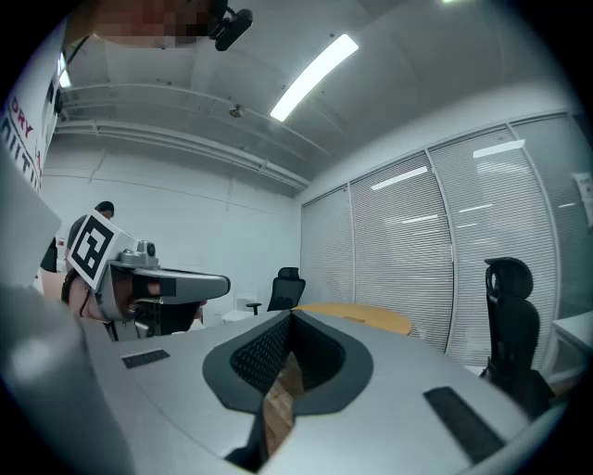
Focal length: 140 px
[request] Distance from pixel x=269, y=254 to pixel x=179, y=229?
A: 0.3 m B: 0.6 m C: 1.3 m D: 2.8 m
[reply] C: 1.3 m
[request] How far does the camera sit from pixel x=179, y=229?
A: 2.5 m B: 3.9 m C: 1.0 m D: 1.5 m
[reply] D: 1.5 m
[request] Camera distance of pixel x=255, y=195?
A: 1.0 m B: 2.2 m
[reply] B: 2.2 m
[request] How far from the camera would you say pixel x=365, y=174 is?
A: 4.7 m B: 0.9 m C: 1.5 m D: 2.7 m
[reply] C: 1.5 m
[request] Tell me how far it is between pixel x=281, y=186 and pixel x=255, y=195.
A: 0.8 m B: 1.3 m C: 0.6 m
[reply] C: 0.6 m
